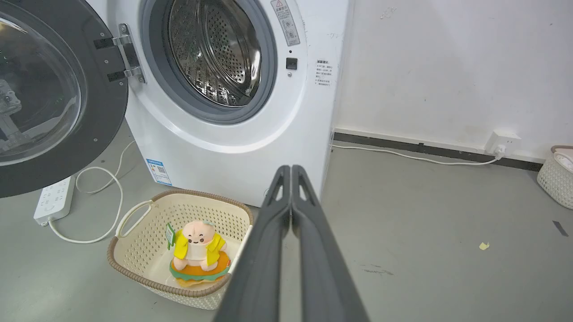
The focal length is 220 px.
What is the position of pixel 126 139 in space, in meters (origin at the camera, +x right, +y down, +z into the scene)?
(-0.807, -0.094, 1.099)

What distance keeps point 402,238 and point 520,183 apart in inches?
24.48

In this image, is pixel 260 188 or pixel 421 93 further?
pixel 421 93

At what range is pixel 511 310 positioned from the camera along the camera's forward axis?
48.1 centimetres

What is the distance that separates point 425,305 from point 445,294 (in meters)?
0.06

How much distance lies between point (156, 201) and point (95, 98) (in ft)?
0.92

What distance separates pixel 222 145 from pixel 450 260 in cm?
71.1

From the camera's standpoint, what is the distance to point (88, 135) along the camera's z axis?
505 millimetres

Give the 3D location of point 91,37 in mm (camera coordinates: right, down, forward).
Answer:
(-408, -254, 442)

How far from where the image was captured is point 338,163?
3.086 feet

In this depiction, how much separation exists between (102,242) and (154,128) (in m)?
0.37

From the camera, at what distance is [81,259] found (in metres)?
0.59

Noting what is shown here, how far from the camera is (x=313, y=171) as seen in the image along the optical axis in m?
0.55

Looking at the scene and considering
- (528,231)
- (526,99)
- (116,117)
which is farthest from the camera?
(526,99)

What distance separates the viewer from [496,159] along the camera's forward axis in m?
0.87

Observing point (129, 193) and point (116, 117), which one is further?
point (129, 193)

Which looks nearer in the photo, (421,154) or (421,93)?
(421,93)

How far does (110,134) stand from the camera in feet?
1.78

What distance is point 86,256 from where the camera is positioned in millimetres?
593

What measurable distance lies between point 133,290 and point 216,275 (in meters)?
0.22

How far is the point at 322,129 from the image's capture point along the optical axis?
1.563ft

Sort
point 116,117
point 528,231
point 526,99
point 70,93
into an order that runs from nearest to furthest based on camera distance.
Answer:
point 70,93, point 116,117, point 528,231, point 526,99

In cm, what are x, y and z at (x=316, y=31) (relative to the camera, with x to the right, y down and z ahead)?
(5.3, -21.9, 37.4)
